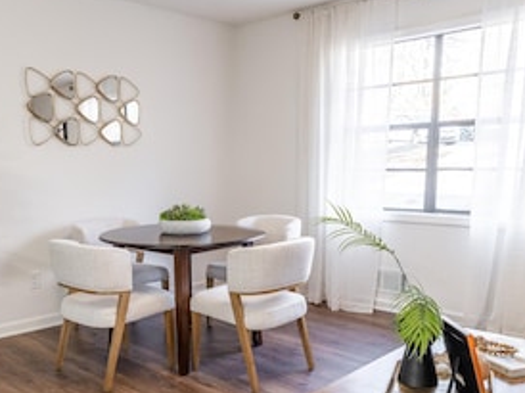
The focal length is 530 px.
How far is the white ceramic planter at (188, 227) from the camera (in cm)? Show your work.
Opposite edges: (159, 227), (212, 225)
Physical size ≈ 31.7 cm
Size in the image = √((212 - 159)² + (227 - 225)²) = 53 px
Depth = focal length × physical size / size in the image = 530 × 31.7 / 53 = 317.0 cm
